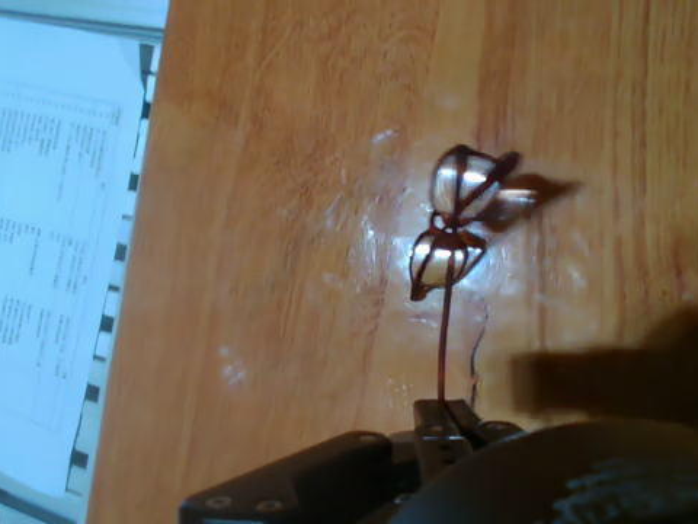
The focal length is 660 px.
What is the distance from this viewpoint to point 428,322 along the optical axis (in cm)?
35.2

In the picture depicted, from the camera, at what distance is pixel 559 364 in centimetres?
33.4

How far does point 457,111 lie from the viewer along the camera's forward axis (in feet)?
1.130

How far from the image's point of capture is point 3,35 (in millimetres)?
427

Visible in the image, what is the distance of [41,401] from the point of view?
1.388 ft

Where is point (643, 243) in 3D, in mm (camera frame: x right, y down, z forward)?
(141, -9, 322)

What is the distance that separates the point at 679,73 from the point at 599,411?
6.52 inches

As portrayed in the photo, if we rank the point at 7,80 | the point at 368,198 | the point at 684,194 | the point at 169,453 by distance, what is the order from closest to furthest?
the point at 684,194, the point at 368,198, the point at 169,453, the point at 7,80

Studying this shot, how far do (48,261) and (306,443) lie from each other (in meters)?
0.204

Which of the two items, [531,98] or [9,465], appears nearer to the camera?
[531,98]

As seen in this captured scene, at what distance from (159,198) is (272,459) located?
0.169m

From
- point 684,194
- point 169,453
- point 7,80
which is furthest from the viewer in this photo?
point 7,80

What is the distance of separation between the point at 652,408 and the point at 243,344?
21.7 centimetres

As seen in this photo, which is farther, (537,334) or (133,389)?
(133,389)

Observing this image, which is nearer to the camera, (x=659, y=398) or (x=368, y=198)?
(x=659, y=398)

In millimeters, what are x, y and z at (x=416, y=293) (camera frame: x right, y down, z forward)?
(36, 17, 353)

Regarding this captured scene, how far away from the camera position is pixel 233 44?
38.0 cm

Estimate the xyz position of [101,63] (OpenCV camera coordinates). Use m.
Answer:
(-0.154, -0.123, 0.406)

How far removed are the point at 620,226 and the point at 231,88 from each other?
0.733 feet

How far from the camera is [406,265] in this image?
35.4 cm

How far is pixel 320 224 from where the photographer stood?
367mm

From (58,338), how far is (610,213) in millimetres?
336

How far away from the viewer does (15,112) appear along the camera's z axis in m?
0.426
